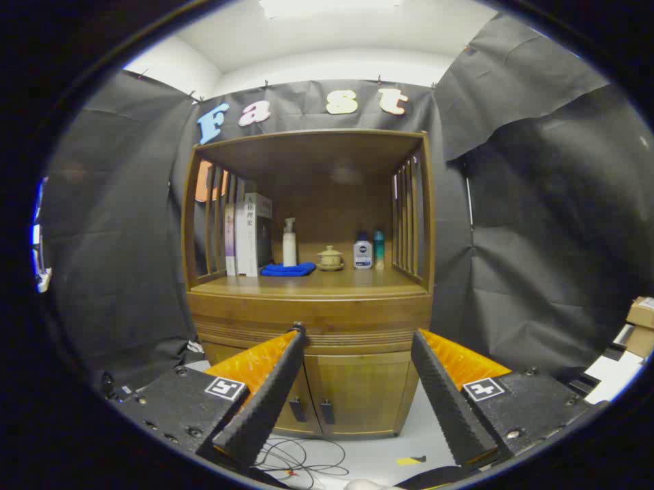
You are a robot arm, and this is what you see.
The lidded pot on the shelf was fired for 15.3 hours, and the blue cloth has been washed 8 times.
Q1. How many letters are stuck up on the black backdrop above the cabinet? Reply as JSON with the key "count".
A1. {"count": 4}

Q2. Give the depth of the teal bottle at x=379, y=248 relative to the camera. Give it in cm. A rough figure will do. Tell me briefly.
A2. About 73 cm.

Q3. How much distance separates the camera from the small lidded pot at x=330, y=258, in cm? A rough figure will do. Tell me briefly.
A3. Maybe 69 cm.

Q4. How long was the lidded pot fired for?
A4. The lidded pot was fired for 15.3 hours.

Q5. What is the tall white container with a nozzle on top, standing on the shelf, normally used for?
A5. It is normally used for dispensing a liquid, such as soap or lotion, by pressing the pump.

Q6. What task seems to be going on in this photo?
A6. A gripper appears to be facing a wooden cabinet, probably to handle the things on its shelf or open it.

